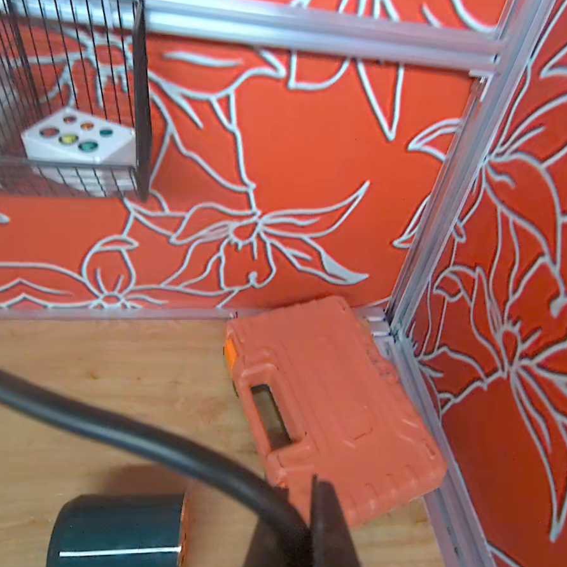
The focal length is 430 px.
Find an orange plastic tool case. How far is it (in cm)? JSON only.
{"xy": [345, 434], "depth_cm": 48.4}
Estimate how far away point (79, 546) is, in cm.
36.6
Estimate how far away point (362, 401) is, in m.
0.517
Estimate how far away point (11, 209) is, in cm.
53.5
